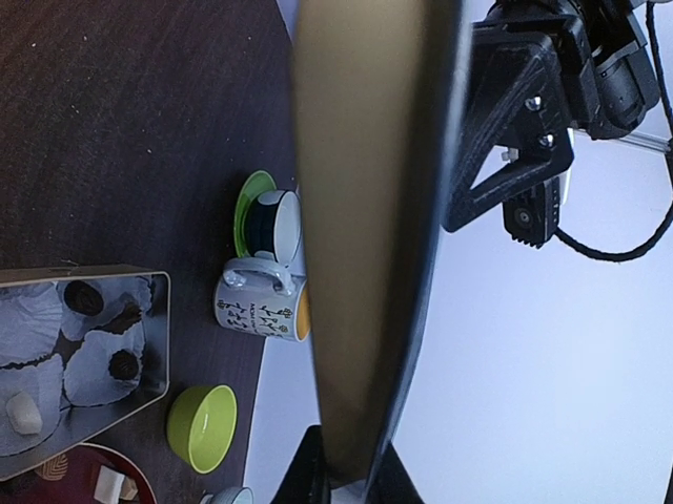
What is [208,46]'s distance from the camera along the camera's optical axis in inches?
13.87

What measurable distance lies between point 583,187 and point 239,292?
736 millimetres

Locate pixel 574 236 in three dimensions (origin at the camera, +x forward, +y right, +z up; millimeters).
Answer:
(641, 489, 27)

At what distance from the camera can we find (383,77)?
3.6 centimetres

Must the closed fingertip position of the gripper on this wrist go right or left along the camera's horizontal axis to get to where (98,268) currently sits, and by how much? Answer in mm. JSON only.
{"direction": "left", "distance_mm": 197}

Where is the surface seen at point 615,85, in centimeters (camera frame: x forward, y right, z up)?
(16.2, 17.2, 10.3)

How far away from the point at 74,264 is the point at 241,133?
1.009 ft

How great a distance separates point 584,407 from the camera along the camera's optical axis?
542 mm

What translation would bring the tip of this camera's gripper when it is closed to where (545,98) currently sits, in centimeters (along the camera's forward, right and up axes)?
(3.0, 8.2, 11.7)

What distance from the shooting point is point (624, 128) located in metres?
0.181

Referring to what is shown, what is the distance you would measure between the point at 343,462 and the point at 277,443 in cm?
64.7

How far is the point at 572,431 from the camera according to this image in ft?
1.750

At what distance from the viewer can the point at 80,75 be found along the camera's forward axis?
0.197 m

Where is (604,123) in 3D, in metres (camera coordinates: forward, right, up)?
(0.184, 0.176, 0.085)

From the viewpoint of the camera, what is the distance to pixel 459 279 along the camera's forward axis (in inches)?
25.89

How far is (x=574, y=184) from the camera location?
2.210 feet

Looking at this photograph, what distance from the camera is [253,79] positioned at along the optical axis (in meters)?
0.477

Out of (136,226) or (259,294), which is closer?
(136,226)

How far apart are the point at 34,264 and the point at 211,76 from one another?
293mm

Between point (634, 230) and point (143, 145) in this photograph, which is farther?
point (634, 230)

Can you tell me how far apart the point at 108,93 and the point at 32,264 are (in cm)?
14.8

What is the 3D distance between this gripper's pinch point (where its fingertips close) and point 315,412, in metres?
0.586

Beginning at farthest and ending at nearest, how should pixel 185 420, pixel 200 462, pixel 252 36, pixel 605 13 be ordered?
1. pixel 252 36
2. pixel 200 462
3. pixel 185 420
4. pixel 605 13

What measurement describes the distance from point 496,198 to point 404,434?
577mm

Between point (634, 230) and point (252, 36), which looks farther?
point (634, 230)

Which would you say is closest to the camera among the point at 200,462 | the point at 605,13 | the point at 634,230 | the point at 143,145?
the point at 605,13

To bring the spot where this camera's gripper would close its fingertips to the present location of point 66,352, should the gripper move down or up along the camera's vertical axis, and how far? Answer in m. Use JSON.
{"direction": "down", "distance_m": 0.023}
